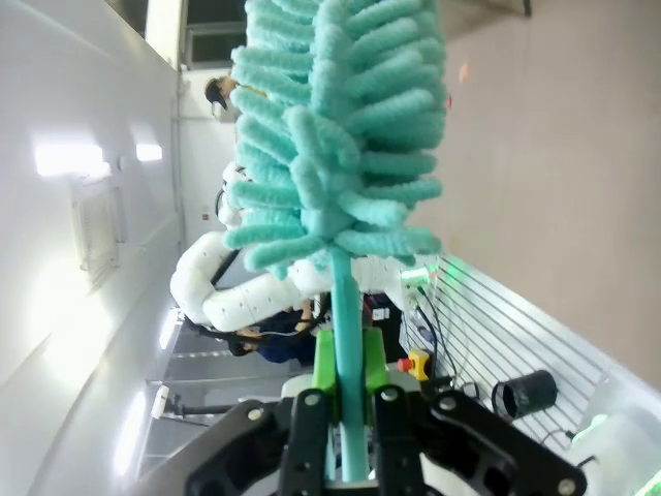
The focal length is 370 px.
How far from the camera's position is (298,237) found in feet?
0.389

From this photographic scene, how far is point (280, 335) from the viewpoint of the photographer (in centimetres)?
286.5

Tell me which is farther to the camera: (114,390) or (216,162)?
(216,162)

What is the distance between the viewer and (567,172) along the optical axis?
1.197 ft

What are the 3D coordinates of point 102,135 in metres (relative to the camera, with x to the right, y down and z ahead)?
(-2.080, -1.096, 2.819)

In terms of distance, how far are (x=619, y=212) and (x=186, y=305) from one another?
0.959m

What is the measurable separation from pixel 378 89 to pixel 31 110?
259.6 centimetres

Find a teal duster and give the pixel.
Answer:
[342, 134]

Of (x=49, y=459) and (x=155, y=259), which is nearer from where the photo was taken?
(x=49, y=459)

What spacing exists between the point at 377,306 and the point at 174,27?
517.5 centimetres

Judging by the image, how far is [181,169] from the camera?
581.4 centimetres

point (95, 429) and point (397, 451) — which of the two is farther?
point (95, 429)

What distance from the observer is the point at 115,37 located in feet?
9.144

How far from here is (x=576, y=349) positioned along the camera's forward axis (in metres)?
0.506

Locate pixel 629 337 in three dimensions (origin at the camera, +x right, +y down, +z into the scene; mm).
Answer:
(302, 82, 283)

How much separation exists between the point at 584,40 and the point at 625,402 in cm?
47.5

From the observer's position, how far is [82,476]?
1870 mm

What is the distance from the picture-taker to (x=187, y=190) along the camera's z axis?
595.6 centimetres
